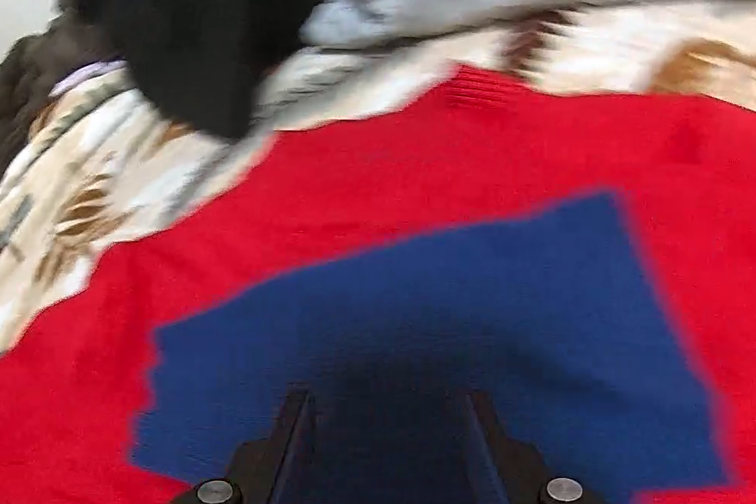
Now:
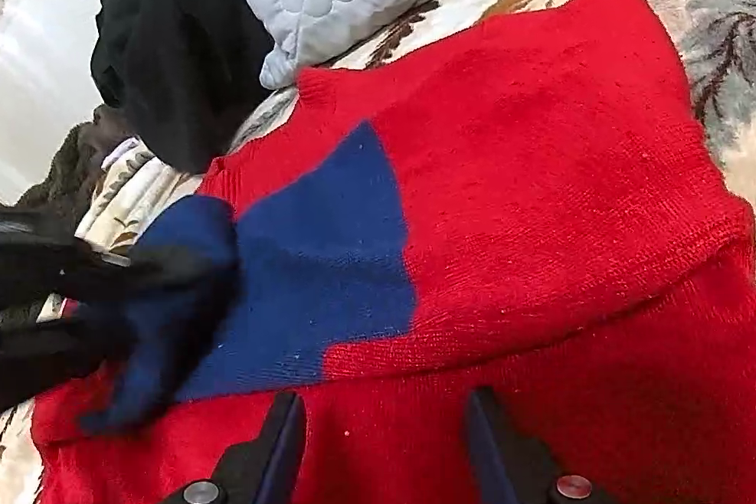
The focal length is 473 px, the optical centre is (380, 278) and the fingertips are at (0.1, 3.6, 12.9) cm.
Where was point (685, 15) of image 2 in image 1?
out of view
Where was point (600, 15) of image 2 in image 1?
out of view
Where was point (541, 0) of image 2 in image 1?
[720, 83]
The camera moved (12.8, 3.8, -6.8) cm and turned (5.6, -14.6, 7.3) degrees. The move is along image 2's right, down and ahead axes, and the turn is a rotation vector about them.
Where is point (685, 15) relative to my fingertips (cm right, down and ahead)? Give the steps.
In image 1: out of view, so can't triangulate
Estimated depth: about 14.0 cm
Right of the camera: about 12.4 cm
Down from the camera: about -10.7 cm
Offset = (right, down, depth) - fingertips = (12.4, -10.7, 14.0) - (0.1, 3.6, 12.9) = (12.3, -14.3, 1.1) cm
Between the fingers? no
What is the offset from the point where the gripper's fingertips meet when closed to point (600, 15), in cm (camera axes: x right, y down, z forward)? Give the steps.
In image 1: out of view, so can't triangulate
Estimated depth: about 14.5 cm
Right of the camera: about 8.4 cm
Down from the camera: about -10.0 cm
Offset = (right, down, depth) - fingertips = (8.4, -10.0, 14.5) - (0.1, 3.6, 12.9) = (8.3, -13.6, 1.6) cm
Between the fingers? no
